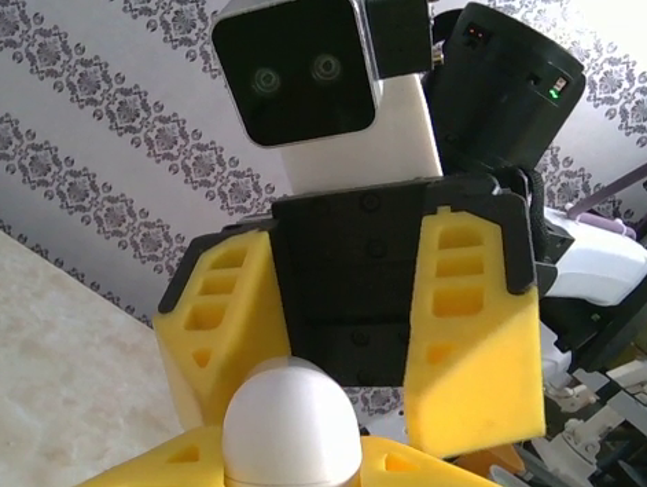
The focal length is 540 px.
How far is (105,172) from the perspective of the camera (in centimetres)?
71.7

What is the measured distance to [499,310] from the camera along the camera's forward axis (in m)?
0.112

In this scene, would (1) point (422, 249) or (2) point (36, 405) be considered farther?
(2) point (36, 405)

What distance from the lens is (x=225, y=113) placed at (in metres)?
0.704

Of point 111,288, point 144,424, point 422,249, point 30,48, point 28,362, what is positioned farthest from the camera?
point 111,288

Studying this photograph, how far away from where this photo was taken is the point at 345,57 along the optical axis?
15.1 cm

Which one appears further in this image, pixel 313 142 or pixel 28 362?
pixel 28 362

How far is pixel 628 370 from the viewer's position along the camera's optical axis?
31.68 inches

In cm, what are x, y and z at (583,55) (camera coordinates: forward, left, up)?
(70.5, -32.5, 23.5)

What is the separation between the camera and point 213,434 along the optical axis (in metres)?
0.085

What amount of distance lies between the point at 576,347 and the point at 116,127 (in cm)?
59.3

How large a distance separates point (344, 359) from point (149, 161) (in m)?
0.601

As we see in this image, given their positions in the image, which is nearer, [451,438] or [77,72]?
[451,438]

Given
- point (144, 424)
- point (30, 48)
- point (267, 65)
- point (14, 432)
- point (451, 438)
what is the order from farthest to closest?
point (30, 48) > point (144, 424) > point (14, 432) > point (267, 65) > point (451, 438)

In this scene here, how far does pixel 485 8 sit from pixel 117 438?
47.5 cm

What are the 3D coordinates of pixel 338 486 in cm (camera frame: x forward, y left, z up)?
(7.3, -0.2, -3.3)

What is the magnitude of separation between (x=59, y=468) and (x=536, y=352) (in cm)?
44.5

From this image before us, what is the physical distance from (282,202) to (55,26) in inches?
25.15

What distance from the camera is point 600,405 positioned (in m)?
1.333

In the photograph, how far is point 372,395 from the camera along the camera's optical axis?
0.829 meters

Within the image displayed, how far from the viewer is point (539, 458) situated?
1321 mm

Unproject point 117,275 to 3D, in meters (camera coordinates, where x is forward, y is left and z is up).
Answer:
(0.757, 0.296, -0.046)

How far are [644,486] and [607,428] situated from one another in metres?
2.185
